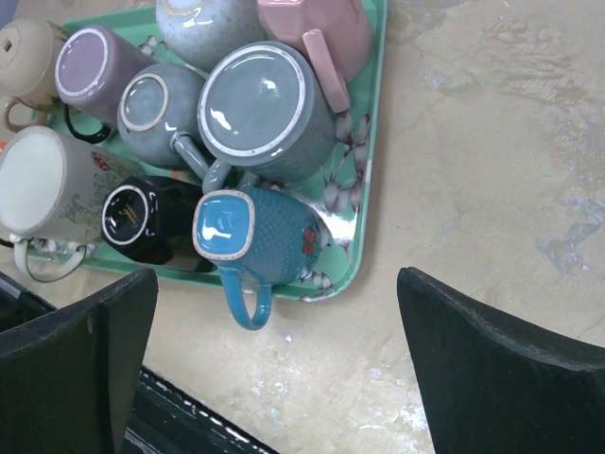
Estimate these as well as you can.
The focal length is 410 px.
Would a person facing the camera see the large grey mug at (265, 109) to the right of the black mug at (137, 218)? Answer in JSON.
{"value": "no"}
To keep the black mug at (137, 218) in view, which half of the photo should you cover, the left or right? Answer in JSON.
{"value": "right"}
